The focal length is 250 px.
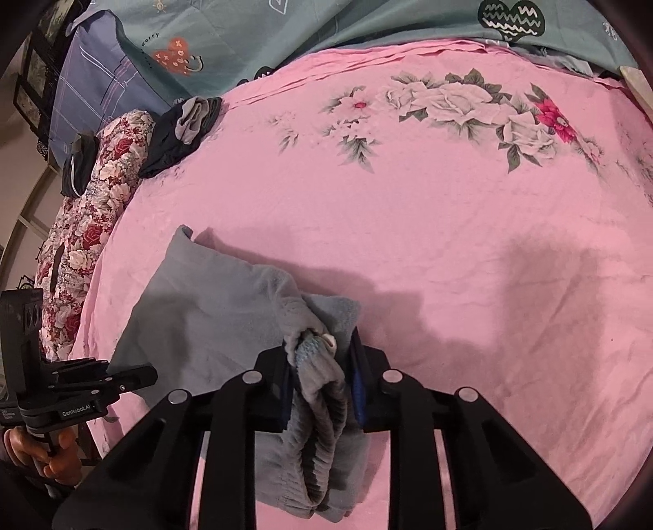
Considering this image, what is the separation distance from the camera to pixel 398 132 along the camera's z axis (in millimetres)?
221

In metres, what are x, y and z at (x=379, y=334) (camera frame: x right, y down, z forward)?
(0.034, 0.041, 0.145)

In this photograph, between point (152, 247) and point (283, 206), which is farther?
point (152, 247)

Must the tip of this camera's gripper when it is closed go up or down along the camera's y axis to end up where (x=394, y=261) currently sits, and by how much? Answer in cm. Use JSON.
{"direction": "up", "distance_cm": 4.0}

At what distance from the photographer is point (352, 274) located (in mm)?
174

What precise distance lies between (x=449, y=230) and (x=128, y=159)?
31.40 inches

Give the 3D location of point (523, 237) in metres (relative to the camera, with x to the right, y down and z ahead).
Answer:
(0.138, -0.020, 0.132)

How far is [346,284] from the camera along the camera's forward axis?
0.565 ft

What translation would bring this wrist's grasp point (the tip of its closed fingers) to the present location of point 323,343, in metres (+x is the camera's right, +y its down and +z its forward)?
(-0.001, -0.008, -0.038)

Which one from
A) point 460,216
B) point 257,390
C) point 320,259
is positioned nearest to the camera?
point 257,390

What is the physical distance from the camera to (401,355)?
5.28 inches

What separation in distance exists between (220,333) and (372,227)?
0.130 metres

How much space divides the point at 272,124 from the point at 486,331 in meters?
0.373

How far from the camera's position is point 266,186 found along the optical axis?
10.45 inches

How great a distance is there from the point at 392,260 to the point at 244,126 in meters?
0.367

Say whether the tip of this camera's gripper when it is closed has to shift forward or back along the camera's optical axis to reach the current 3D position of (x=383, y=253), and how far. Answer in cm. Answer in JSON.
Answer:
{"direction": "forward", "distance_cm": 4.3}

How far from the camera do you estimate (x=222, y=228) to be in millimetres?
266

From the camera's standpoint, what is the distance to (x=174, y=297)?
17.7cm

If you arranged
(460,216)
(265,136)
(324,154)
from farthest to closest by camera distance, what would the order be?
1. (265,136)
2. (324,154)
3. (460,216)

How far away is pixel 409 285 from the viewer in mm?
153

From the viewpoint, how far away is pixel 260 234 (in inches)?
9.20

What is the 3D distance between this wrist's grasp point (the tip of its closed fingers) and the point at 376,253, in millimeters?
74

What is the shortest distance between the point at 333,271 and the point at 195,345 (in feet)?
0.367

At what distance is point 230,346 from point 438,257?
0.143 m

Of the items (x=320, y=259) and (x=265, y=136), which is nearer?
(x=320, y=259)

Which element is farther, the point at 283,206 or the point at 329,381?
the point at 283,206

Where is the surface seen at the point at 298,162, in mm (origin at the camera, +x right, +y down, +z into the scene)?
(-27, -115, 261)
